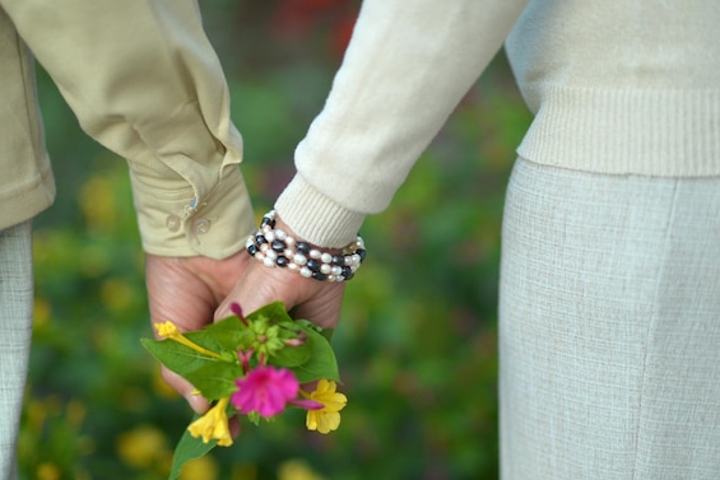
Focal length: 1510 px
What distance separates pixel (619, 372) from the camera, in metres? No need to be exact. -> Depth: 0.96m.
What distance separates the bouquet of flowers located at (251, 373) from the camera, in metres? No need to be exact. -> Depth: 0.94m.
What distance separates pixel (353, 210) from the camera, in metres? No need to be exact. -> Depth: 0.99m.
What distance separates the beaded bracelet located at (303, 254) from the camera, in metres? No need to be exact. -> Depth: 1.01m.
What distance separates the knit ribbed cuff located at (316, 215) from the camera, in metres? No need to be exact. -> Depth: 0.99m.
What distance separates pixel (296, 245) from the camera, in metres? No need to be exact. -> Depth: 1.01m.
